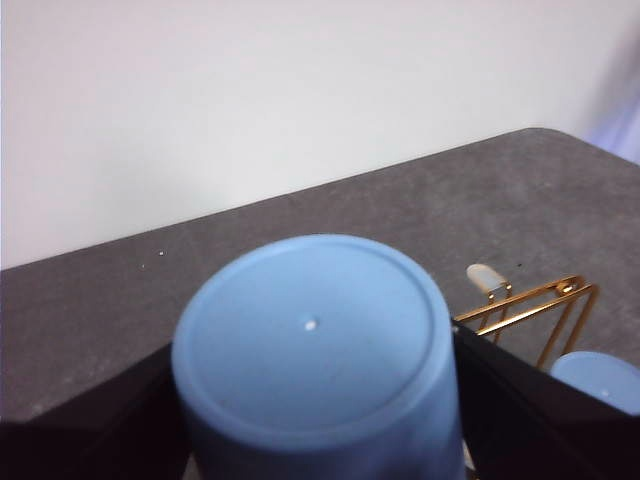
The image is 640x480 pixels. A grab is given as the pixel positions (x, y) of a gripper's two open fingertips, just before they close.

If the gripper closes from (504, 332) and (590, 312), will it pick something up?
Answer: No

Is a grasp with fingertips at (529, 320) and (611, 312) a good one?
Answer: No

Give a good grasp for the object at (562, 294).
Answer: [[520, 306], [562, 347]]

